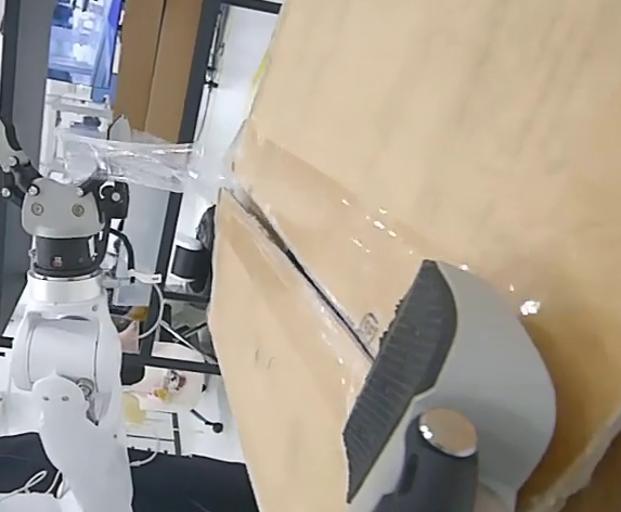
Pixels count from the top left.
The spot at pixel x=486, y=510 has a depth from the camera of 3in.
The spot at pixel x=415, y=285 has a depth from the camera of 4in.
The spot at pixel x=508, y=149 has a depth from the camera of 5in.
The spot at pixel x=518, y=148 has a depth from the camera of 5in.
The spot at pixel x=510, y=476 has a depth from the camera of 3in.
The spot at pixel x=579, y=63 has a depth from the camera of 5in.
